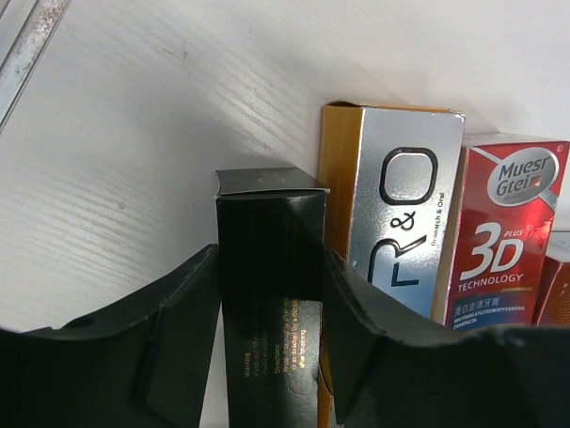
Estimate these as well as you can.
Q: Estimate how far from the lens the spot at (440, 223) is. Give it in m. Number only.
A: 0.157
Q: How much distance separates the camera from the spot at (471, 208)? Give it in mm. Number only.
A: 161
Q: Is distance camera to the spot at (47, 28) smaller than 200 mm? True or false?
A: True
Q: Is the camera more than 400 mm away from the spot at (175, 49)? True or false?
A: False
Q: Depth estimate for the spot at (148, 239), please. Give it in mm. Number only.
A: 168
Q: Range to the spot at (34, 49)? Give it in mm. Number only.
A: 138
